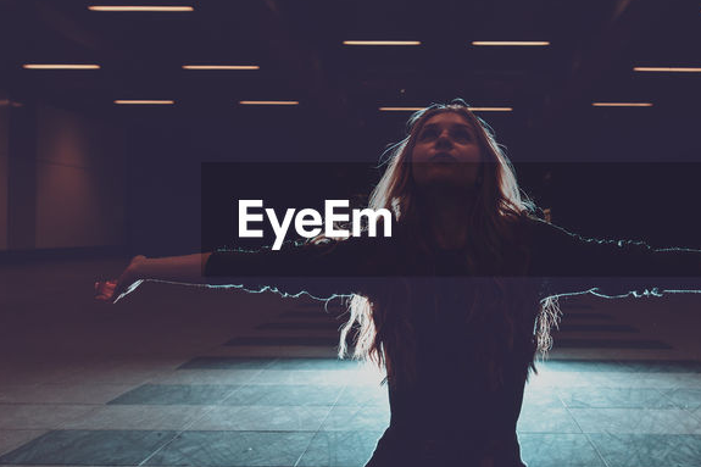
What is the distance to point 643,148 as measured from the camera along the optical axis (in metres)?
34.5

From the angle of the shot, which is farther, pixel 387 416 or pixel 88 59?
pixel 88 59

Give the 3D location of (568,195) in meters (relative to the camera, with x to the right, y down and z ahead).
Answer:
(10.71, -1.85, 40.37)

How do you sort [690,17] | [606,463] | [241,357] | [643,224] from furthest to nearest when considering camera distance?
1. [643,224]
2. [690,17]
3. [241,357]
4. [606,463]

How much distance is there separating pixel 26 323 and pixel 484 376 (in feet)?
33.9

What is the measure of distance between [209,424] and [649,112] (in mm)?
22849

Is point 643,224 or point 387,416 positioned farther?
point 643,224

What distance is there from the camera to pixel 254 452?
5.21 m

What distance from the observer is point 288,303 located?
612 inches

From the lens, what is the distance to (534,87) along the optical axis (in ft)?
77.5

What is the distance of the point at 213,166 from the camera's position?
3899 cm

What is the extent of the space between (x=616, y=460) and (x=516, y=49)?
15.6 metres

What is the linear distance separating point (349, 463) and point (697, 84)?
65.1 feet

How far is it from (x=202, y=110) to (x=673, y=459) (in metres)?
24.7

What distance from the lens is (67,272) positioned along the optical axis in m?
23.0

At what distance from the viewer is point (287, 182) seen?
39.4 metres

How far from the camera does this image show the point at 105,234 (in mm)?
33114

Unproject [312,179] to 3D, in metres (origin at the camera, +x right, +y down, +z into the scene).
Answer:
(-1.65, -2.48, 39.27)

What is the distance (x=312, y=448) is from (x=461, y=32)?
44.7 feet

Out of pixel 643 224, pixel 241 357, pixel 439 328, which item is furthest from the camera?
pixel 643 224

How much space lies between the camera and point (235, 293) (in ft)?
57.4

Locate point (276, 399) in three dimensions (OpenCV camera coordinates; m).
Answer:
(-0.57, 1.31, 6.81)

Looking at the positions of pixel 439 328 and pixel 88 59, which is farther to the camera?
pixel 88 59
